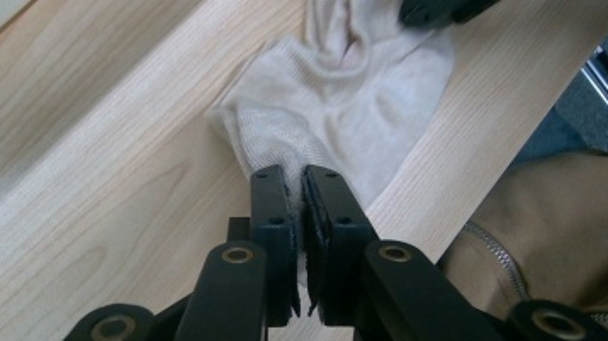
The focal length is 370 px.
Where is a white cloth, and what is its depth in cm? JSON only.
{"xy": [328, 104], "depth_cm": 17.1}
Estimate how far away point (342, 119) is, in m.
0.172
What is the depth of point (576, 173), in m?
0.226
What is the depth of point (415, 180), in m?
0.187
